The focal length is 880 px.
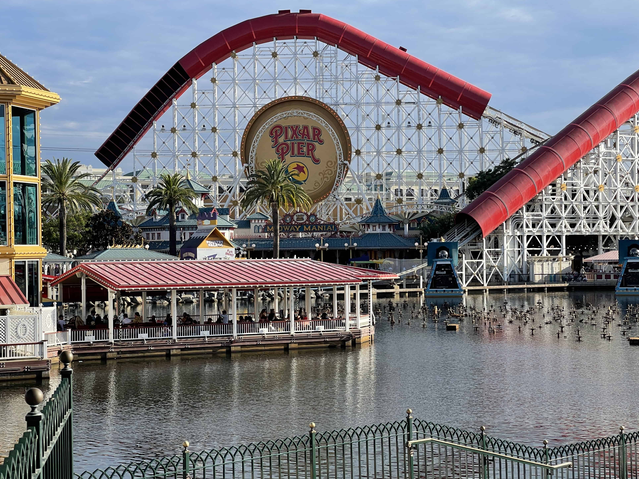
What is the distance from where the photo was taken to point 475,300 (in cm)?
7436

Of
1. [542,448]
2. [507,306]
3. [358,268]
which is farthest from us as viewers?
[507,306]

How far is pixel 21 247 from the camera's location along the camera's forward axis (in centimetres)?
3351

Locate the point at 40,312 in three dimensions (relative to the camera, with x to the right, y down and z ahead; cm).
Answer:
(-1034, 270, 3260)

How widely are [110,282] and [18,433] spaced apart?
14.2 metres

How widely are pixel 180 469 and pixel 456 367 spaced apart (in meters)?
18.2

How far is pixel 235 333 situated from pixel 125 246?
32411mm

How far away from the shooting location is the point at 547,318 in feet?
190

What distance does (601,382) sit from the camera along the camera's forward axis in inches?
1218

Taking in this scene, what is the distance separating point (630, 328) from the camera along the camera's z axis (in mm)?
50569

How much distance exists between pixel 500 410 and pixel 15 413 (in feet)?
46.1

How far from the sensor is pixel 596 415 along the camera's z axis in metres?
25.1

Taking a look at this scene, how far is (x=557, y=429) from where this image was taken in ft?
76.3

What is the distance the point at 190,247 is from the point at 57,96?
1552 centimetres

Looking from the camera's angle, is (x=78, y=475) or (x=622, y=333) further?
(x=622, y=333)

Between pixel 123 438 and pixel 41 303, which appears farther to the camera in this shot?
pixel 41 303

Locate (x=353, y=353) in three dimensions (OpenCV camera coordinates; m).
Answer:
(1.52, 5.06, 39.18)

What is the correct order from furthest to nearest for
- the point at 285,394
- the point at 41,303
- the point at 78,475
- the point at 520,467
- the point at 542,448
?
the point at 41,303, the point at 285,394, the point at 520,467, the point at 542,448, the point at 78,475

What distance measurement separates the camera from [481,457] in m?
16.5

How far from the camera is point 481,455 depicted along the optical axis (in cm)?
1640

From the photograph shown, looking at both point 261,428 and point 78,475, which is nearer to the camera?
point 78,475

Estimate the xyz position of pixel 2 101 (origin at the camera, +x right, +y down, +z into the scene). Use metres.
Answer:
(-11.86, -5.18, 32.93)

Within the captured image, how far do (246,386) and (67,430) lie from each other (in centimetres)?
1838
